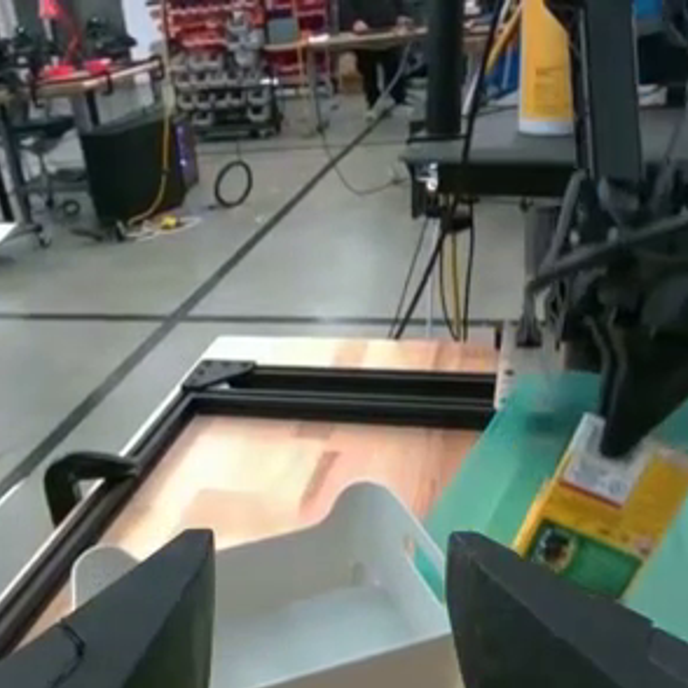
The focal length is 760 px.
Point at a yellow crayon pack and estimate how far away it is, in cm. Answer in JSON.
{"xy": [607, 504], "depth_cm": 41.4}
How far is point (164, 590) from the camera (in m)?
0.08
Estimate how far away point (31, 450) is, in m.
2.29
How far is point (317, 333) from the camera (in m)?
2.77
